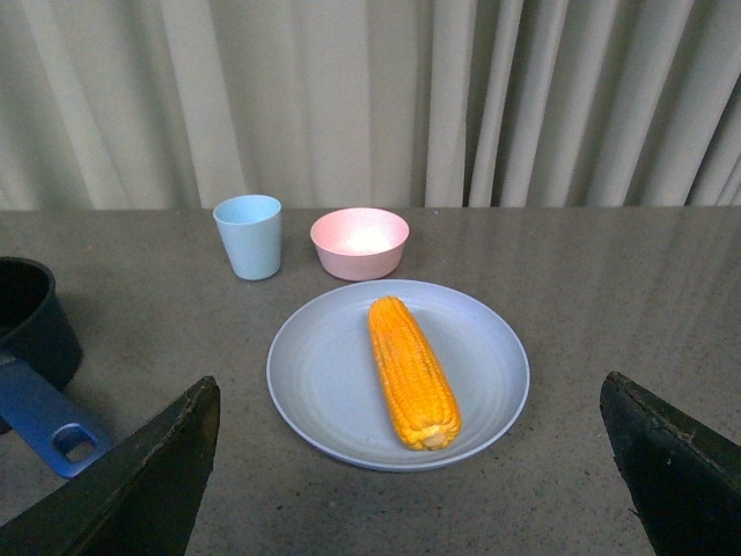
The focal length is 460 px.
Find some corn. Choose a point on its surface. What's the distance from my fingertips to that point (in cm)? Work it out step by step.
Where the fingertips would meet: pixel (407, 387), depth ≈ 10.0 cm
Corn: pixel (420, 400), depth ≈ 33.2 cm
Forward = object depth − fingertip depth = 33.2 − 10.0 = 23.2 cm
Right of the fingertips ≈ 2.8 cm
Down from the fingertips ≈ 6.2 cm
Total distance = √(forward² + right² + down²) = √(23.2² + 2.8² + 6.2²) = 24.2 cm
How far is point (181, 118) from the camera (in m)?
0.646
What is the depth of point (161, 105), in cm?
64.5
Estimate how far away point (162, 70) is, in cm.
61.2
